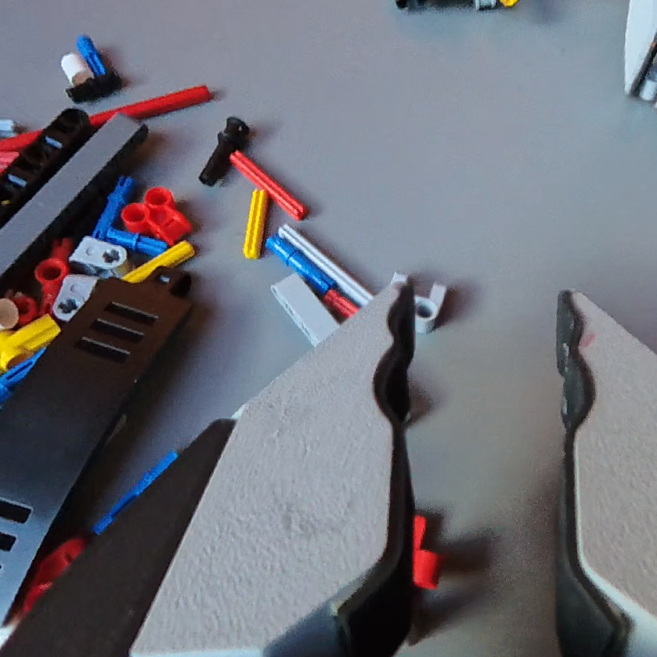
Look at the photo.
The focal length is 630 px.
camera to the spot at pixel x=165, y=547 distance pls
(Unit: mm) 81 mm
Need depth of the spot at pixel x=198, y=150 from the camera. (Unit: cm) 22.3 cm
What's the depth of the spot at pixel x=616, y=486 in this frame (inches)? 2.9 in
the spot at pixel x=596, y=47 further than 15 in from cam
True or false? False
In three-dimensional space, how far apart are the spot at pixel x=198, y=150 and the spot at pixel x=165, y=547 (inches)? 6.5 in
